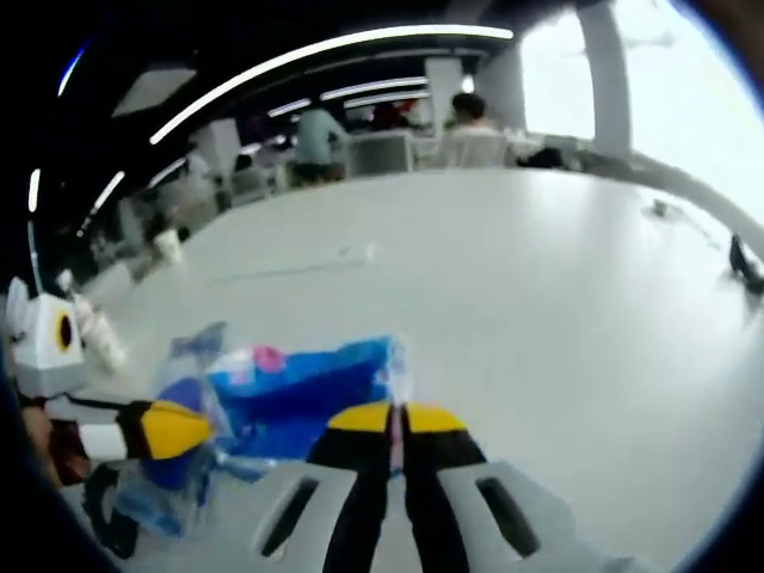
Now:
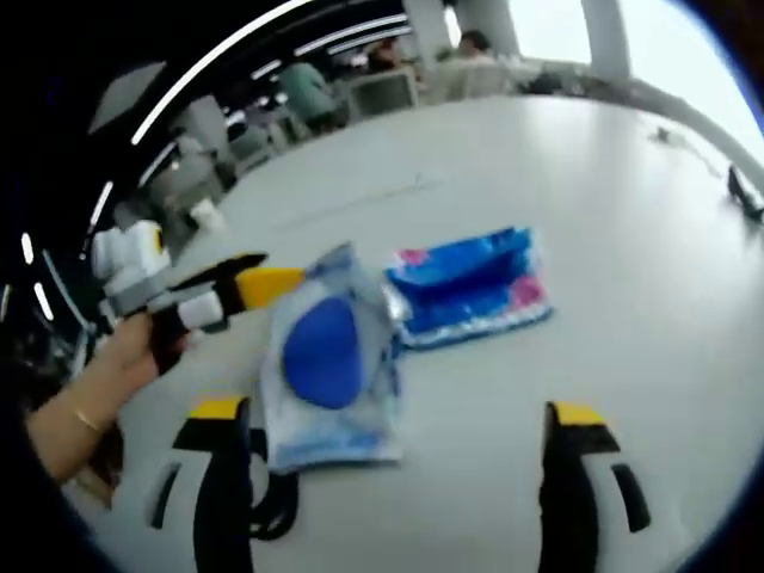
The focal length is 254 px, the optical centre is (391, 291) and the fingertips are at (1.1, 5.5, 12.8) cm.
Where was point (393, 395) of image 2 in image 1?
[197, 504]
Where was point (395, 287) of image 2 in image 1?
[217, 396]
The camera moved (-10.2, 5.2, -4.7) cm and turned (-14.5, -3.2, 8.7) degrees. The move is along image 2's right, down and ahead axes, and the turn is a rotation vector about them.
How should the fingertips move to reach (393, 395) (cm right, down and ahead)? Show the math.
In image 1: (197, 504)
Lens distortion: too large to triangulate
Estimated depth ≈ 17.4 cm
Right of the camera ≈ 0.1 cm
Down from the camera ≈ 7.6 cm
From the fingertips = (right, down, depth) - fingertips = (0.1, 7.6, 17.4) - (1.1, 5.5, 12.8) = (-1.0, 2.1, 4.6) cm
Would closing now pinch that exact spot? no
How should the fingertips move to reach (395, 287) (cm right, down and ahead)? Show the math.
In image 1: (217, 396)
Lens distortion: too large to triangulate
Estimated depth ≈ 20.2 cm
Right of the camera = (x - centre x) × depth / focal length = (395 - 391) × 20.2 / 254 = 0.3 cm
Down from the camera = (y - centre y) × depth / focal length = (287 - 291) × 20.2 / 254 = -0.3 cm
From the fingertips = (right, down, depth) - fingertips = (0.3, -0.3, 20.2) - (1.1, 5.5, 12.8) = (-0.8, -5.8, 7.4) cm
Would closing now pinch that exact spot? no
